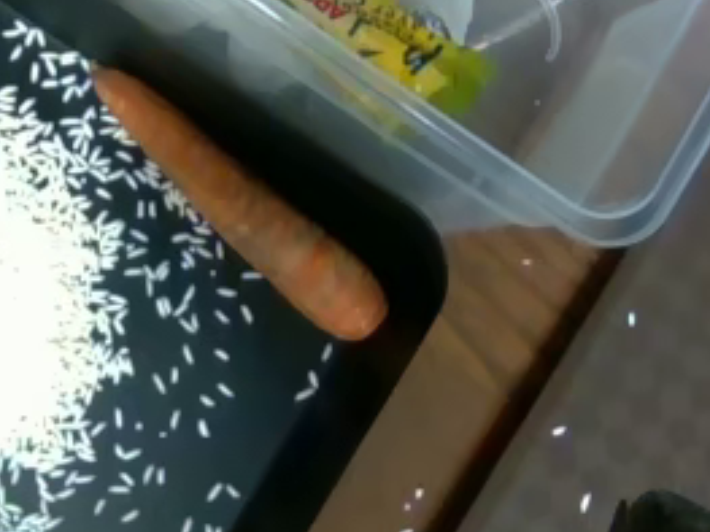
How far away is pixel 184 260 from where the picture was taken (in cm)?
30.4

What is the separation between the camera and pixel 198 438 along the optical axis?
0.30m

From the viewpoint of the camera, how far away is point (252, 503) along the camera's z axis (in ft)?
1.00

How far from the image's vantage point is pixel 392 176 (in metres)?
0.28

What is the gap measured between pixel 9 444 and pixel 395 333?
0.14 m

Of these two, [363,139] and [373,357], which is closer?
[363,139]

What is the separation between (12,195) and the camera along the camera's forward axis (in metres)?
0.29

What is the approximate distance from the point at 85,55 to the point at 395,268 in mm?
131

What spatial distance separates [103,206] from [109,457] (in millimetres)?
86

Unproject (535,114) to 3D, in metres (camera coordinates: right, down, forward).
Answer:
(0.067, -0.058, 0.351)

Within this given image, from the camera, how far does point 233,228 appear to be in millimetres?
292

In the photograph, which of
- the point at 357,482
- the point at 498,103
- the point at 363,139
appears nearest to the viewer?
the point at 363,139

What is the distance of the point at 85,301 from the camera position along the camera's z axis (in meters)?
0.29

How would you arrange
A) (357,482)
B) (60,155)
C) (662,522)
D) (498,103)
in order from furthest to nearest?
(498,103) > (357,482) > (60,155) > (662,522)

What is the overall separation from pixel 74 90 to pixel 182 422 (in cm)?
12.2

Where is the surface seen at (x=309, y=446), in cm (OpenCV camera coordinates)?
(-1.7, 6.3, 30.9)

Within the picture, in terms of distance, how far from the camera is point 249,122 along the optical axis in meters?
0.29

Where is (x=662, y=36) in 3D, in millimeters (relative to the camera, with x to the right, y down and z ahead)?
(98, -75, 305)

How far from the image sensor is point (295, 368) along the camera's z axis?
31.4 centimetres

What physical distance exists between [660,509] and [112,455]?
0.749ft

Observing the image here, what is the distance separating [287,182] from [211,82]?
0.04 m

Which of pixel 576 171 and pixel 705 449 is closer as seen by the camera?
pixel 576 171

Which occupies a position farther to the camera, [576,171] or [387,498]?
[387,498]
